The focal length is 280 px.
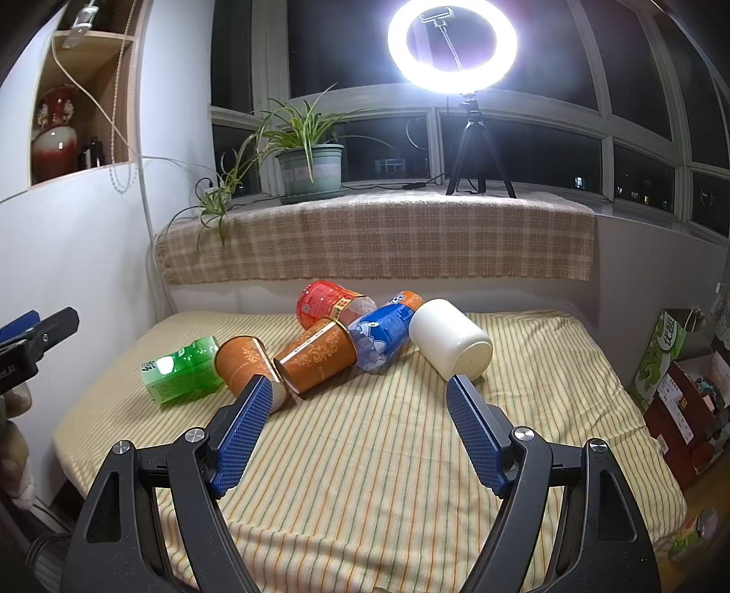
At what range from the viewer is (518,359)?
322 millimetres

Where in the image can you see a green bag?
[656, 355]

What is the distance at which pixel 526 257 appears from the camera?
41.0cm

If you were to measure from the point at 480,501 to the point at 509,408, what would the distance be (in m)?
0.118

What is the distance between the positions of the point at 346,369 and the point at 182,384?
218 millimetres

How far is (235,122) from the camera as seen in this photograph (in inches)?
32.10

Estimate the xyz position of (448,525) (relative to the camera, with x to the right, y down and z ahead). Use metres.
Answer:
(0.069, 0.172, 0.159)

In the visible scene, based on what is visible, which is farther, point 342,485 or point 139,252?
point 139,252

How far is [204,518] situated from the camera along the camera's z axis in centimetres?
4.1

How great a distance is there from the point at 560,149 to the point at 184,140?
144.7 cm

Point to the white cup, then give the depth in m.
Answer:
[450, 340], 0.291 m

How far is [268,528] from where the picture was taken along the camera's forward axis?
0.538 ft

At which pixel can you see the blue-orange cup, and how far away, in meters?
[381,335], 0.331 meters

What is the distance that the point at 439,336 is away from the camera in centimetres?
30.6

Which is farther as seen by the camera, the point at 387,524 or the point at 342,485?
the point at 342,485

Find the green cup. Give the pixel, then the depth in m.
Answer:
(182, 376), 0.293 m

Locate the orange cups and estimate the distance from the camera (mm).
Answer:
(241, 362), 286 mm

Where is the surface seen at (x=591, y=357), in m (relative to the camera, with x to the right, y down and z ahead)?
(0.332, 0.078, 0.297)

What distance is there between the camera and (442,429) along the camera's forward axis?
25.4 centimetres

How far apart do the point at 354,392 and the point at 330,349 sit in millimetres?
59

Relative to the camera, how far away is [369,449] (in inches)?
9.51

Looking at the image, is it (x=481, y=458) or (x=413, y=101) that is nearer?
(x=481, y=458)
